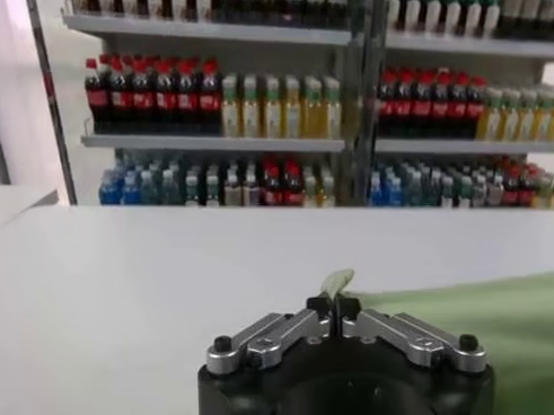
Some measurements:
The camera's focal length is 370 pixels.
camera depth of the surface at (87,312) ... 1.1 ft.
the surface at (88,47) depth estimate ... 4.5 ft.
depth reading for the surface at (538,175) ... 4.7 ft.
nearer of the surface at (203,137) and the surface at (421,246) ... The surface at (421,246).
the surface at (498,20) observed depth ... 4.1 ft.
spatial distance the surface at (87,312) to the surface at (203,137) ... 3.3 ft.
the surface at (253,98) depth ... 4.2 ft.
